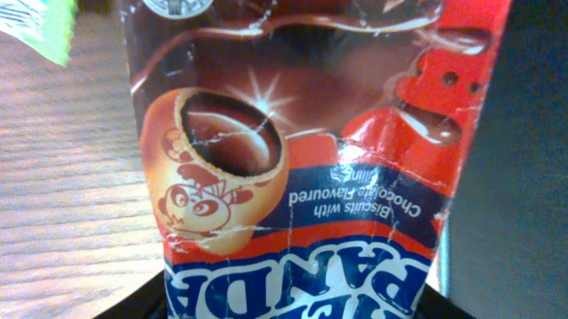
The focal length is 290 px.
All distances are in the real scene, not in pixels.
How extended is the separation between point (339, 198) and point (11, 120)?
0.105 meters

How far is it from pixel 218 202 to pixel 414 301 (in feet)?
0.153

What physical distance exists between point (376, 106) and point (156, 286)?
61 mm

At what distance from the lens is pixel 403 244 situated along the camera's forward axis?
56 mm

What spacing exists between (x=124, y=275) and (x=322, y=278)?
0.100 meters

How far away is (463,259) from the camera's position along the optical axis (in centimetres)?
13.0

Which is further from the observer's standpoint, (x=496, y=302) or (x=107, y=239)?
(x=496, y=302)

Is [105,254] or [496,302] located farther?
[496,302]

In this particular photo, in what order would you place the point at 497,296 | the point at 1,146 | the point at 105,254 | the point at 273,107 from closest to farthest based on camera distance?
the point at 273,107 → the point at 1,146 → the point at 105,254 → the point at 497,296

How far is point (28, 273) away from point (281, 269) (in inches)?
4.80

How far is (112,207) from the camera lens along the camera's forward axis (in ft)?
0.346

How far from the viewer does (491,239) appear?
12.4 cm

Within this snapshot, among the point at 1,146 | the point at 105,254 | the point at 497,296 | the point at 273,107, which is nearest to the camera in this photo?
the point at 273,107

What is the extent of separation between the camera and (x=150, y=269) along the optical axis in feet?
0.387

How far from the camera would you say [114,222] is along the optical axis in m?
0.108

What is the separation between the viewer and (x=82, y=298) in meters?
0.122

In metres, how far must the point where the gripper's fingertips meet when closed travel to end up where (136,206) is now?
0.058

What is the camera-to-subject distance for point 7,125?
0.090 metres

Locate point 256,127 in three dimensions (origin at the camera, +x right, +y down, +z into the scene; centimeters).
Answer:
(-0.5, -0.5, 4.8)

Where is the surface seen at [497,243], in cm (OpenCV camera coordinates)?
(9.2, 3.6, 12.4)

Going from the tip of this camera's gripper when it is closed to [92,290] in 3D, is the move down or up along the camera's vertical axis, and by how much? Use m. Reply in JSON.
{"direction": "down", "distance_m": 0.021}

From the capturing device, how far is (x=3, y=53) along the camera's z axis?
82mm

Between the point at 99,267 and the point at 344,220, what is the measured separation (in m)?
0.112

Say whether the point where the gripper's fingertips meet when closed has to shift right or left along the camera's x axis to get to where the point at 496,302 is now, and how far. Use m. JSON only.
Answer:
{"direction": "right", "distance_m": 0.102}

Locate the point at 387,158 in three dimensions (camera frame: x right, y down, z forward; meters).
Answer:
(0.018, 0.000, 0.052)

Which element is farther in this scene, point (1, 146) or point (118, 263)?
point (118, 263)

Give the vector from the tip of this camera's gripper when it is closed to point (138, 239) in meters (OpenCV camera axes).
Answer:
(-0.057, -0.002, 0.017)
